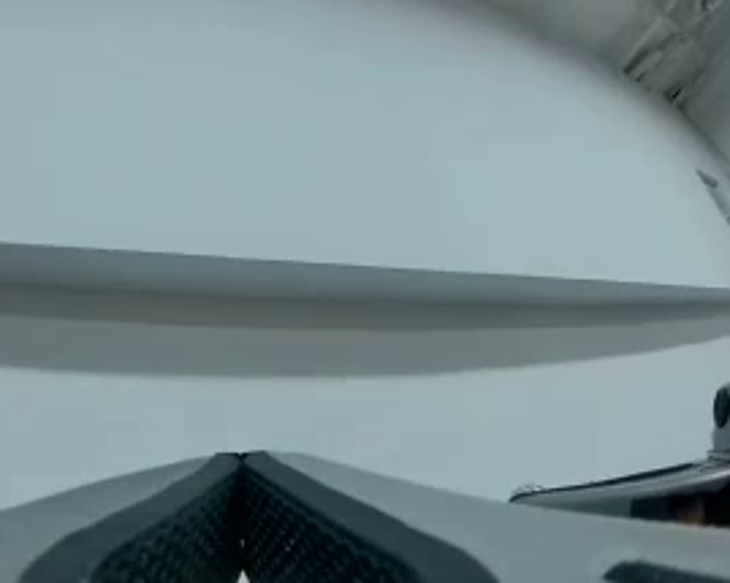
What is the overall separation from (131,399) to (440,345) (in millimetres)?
653

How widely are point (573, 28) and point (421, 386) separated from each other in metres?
2.505

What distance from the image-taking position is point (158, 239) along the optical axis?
0.574 meters

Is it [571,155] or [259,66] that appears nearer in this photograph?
[259,66]

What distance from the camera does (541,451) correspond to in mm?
952

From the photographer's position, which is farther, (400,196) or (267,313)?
(400,196)

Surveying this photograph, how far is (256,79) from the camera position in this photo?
861 mm

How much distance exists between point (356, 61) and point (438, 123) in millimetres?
292

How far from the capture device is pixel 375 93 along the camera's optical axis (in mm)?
1036

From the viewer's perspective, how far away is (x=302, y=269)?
710 mm

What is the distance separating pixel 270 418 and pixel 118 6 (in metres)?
1.093

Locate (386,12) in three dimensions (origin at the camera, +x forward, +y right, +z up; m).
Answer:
(1.363, 0.135, 1.021)

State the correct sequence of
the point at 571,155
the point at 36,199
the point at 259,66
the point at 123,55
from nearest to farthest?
the point at 36,199 → the point at 123,55 → the point at 259,66 → the point at 571,155

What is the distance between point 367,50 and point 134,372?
110.4cm

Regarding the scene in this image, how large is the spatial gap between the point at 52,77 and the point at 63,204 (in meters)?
0.359

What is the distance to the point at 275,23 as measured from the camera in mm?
1025

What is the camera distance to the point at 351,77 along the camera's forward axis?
1030 millimetres

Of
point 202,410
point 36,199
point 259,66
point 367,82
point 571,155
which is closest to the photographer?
point 36,199

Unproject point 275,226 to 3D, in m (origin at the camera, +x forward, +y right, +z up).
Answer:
(0.690, -0.151, 0.112)

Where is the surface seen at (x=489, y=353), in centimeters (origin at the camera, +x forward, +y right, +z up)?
(100.6, 29.6, -14.7)

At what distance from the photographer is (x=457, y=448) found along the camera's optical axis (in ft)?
2.794

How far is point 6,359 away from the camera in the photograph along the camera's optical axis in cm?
51.1

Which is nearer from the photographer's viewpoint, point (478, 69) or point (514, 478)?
point (514, 478)
